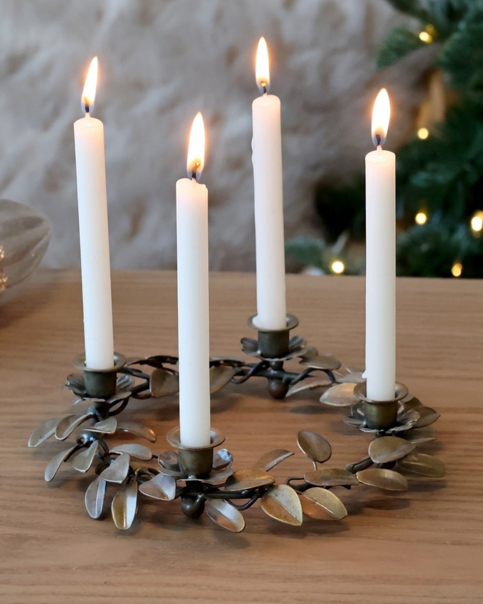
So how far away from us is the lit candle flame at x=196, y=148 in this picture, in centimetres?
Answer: Roughly 58.8 cm.
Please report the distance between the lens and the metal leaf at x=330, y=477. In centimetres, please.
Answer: It's roughly 61.7 cm from the lens.
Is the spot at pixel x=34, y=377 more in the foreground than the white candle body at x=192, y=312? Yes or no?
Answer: No.
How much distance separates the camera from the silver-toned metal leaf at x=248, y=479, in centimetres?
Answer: Roughly 59.9 cm.
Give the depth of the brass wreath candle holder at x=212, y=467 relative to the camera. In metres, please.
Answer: 0.615 m, roughly.
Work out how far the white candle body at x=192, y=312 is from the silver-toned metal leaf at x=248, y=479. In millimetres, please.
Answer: Close to 89 mm.
